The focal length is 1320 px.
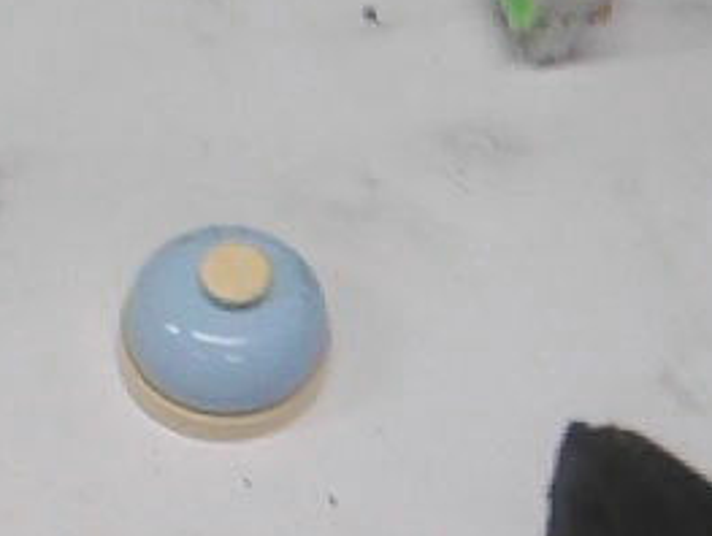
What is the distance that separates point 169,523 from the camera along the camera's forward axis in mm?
365

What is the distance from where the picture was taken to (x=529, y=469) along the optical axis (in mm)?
391

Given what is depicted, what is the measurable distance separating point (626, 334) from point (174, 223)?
0.471 feet

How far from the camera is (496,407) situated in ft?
1.317

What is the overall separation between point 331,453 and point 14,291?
10.8 cm

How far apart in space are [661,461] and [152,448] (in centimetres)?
28.6

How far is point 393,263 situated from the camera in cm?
42.5

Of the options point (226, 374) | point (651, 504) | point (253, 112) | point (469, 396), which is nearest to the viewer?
point (651, 504)

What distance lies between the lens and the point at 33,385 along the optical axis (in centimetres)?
38.2

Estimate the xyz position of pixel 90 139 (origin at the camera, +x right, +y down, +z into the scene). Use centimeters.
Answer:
(-8.8, -4.3, 43.4)

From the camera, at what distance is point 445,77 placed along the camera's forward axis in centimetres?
47.2

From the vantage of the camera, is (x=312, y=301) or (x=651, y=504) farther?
(x=312, y=301)

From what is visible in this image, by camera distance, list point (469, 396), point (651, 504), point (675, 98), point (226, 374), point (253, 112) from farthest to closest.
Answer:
point (675, 98) > point (253, 112) > point (469, 396) > point (226, 374) > point (651, 504)

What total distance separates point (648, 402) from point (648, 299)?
0.037 meters

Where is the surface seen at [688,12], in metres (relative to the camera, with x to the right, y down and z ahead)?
(0.122, -0.095, 0.507)

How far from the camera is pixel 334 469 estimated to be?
0.382 m

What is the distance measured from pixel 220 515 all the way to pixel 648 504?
27.8cm

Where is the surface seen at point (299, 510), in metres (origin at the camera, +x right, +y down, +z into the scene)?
(-0.016, 0.067, 0.373)

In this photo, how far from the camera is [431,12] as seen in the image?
1.605 ft

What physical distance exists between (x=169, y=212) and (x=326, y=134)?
0.063 metres

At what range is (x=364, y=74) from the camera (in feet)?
1.534

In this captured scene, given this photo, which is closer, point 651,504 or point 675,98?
point 651,504

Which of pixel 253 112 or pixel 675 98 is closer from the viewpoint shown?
pixel 253 112
